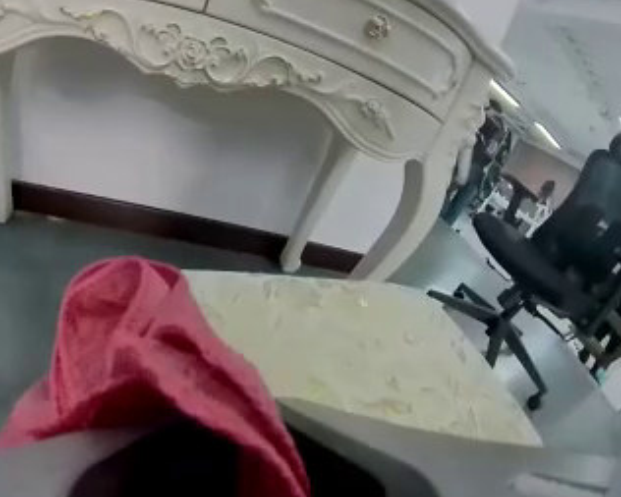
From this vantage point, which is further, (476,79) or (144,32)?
(476,79)

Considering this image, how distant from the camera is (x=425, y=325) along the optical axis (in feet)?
0.926

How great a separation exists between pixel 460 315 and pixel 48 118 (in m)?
1.793

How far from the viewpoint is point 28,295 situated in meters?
0.497

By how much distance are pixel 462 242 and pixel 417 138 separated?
106.52 inches

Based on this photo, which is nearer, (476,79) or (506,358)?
(476,79)

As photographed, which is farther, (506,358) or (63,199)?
(506,358)

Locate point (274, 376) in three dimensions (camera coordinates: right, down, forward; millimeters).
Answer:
(-19, 73, 159)

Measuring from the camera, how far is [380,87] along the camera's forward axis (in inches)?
15.64

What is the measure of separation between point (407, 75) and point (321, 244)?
2.582 ft

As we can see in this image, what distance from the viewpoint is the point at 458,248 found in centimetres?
257.7

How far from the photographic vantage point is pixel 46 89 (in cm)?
53.0

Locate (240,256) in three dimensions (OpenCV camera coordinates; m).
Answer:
(-0.239, 0.027, 1.001)

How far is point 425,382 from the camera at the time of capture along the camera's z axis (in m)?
0.211

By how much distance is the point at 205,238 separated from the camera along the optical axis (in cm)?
94.8

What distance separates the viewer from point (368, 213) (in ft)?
3.715

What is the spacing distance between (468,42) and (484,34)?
0.104ft

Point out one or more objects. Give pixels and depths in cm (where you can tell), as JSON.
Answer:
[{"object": "cloth", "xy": [148, 356]}, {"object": "seat", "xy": [372, 356], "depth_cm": 20.9}]
